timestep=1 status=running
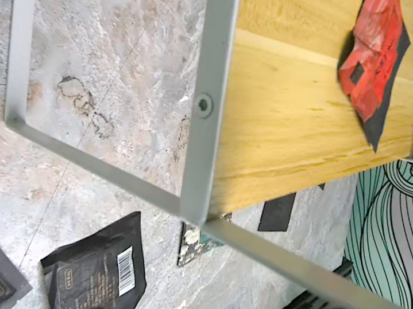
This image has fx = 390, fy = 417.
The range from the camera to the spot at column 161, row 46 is 30.7 centimeters.
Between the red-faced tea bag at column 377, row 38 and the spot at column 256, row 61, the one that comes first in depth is the spot at column 256, row 61.
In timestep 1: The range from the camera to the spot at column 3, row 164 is 23.8 centimeters.
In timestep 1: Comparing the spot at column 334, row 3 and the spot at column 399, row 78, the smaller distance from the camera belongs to the spot at column 334, row 3.
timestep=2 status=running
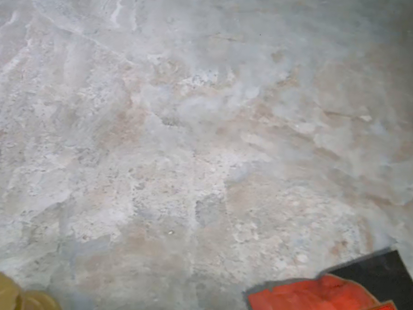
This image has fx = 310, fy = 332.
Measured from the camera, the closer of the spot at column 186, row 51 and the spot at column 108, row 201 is the spot at column 108, row 201.
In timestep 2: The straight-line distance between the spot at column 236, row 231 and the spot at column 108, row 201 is 7.1 centimeters.
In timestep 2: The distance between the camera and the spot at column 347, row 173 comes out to 20.3 centimeters.
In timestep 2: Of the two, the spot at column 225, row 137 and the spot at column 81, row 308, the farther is the spot at column 225, row 137.
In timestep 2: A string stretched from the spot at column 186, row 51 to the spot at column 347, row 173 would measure 14.5 centimeters.
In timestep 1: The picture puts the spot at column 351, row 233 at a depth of 86.0 centimeters.
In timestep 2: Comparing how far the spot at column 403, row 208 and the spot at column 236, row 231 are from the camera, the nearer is the spot at column 236, row 231.
